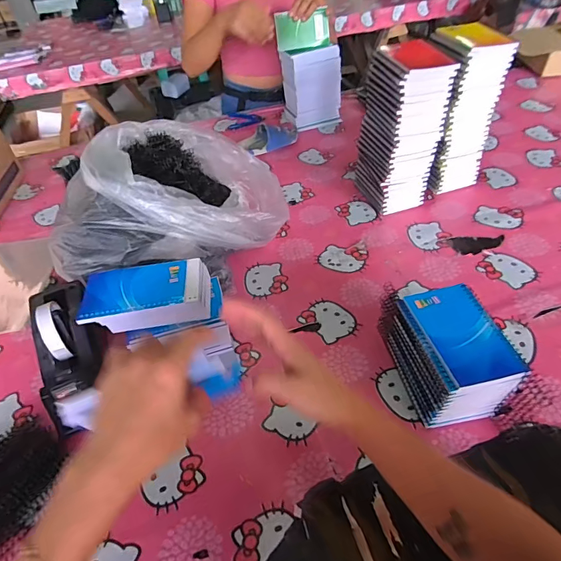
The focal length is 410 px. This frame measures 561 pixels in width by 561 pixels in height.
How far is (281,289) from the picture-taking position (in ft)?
2.319

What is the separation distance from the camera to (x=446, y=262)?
727 millimetres

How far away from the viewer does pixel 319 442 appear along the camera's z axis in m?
0.514

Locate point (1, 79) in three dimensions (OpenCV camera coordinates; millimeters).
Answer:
(-1294, -934, 1840)

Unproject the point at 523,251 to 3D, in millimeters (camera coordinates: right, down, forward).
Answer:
(434, -53, 728)

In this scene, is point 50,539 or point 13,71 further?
point 13,71

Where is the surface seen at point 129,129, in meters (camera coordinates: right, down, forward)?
(-0.278, -0.278, 0.733)

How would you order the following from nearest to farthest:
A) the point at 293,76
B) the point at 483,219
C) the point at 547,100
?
1. the point at 483,219
2. the point at 293,76
3. the point at 547,100

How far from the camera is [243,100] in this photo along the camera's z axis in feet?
4.149

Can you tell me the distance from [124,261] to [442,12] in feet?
8.027

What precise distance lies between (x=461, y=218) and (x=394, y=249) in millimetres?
164

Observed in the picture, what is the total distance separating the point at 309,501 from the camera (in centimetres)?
47.0

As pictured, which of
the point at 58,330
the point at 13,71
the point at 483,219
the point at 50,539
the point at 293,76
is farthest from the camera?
the point at 13,71

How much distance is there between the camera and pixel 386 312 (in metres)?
0.569

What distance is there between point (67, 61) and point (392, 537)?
7.588ft

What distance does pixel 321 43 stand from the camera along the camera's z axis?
1039 millimetres

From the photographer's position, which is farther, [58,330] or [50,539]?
[58,330]

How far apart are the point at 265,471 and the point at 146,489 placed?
144 mm

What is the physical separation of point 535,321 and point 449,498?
38.0cm

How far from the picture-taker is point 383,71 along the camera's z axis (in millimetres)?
663

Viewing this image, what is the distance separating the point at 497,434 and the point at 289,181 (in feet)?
2.209

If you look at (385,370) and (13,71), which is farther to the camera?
(13,71)

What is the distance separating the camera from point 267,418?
54.2cm
